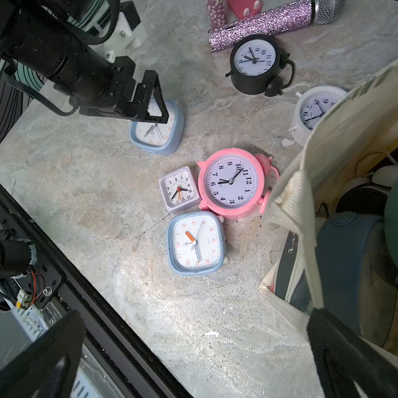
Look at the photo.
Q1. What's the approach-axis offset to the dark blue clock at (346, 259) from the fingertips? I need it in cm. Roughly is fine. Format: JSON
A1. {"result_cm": 9}

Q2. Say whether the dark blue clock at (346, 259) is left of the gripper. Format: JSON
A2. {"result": false}

